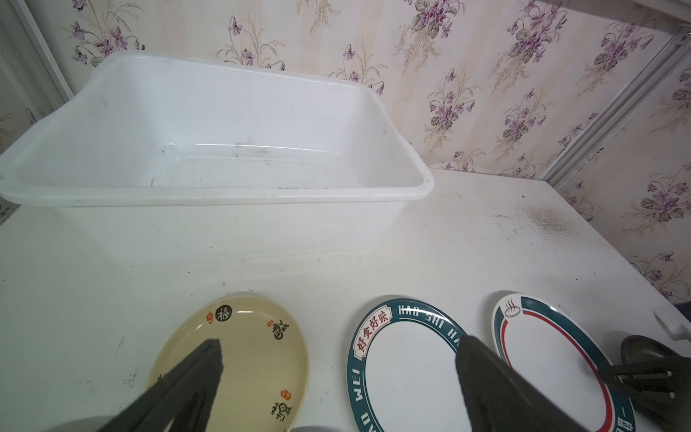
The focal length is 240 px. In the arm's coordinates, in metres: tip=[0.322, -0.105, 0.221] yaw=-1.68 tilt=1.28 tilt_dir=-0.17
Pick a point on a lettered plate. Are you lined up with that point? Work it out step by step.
Lettered plate: at (404, 387)
Going straight down, the gripper lands at: (299, 430)
Error right in the image ~ 0.116 m
Error up in the image ~ 0.037 m
Image right, in the arm's axes = (cos(yaw), sin(yaw)) = (cos(-1.68), sin(-1.68)) = (-0.109, -0.994)
Image up, in the arm's axes = (-sin(yaw), cos(yaw)) = (0.994, -0.109)
Move = error right * image right + error up * image up = 0.116 * (-0.109, -0.994) + 0.037 * (0.994, -0.109) = (0.024, -0.119) m
Goal = tip + move = (0.322, -0.105) + (0.024, -0.119) = (0.346, -0.224) m
Distance to move = sqrt(0.024**2 + (-0.119)**2) = 0.121 m
Lined up (within 0.02 m)? 0.121 >= 0.02, so no
